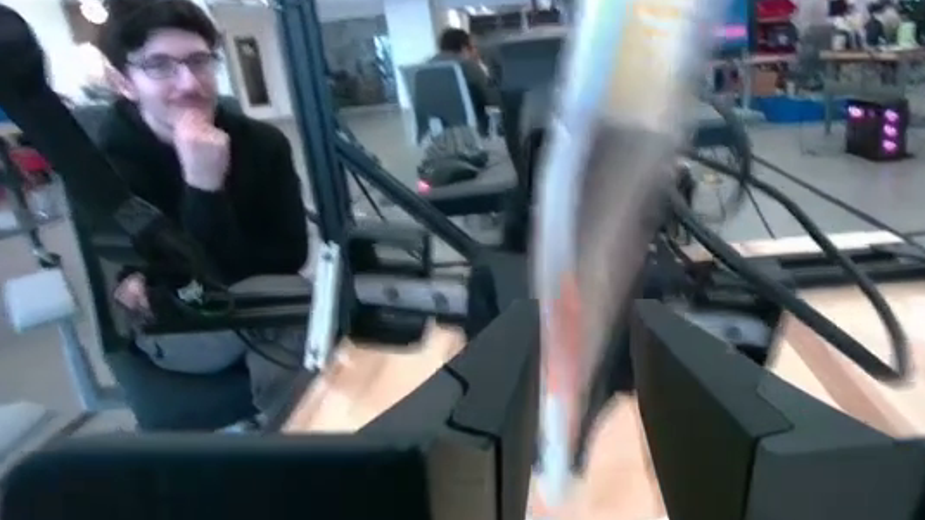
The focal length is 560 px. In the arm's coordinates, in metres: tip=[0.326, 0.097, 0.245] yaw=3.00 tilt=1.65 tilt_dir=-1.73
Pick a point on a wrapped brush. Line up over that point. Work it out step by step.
Wrapped brush: at (611, 154)
Going straight down, the gripper lands at: (586, 320)
Error right in the image ≈ 0.007 m
Error up in the image ≈ 0.002 m
Image right, in the arm's axes = (cos(yaw), sin(yaw)) = (cos(3.00), sin(3.00)) = (-0.990, 0.141)
Image up, in the arm's axes = (-sin(yaw), cos(yaw)) = (-0.141, -0.990)
Move = error right * image right + error up * image up = 0.007 * (-0.990, 0.141) + 0.002 * (-0.141, -0.990) = (-0.007, -0.001) m
New position = tip + move = (0.326, 0.097) + (-0.007, -0.001) = (0.319, 0.096) m
Length of the move = sqrt((-0.007)^2 + (-0.001)^2) = 0.007 m
Lined up before moving (within 0.02 m)? 0.007 < 0.02, so yes
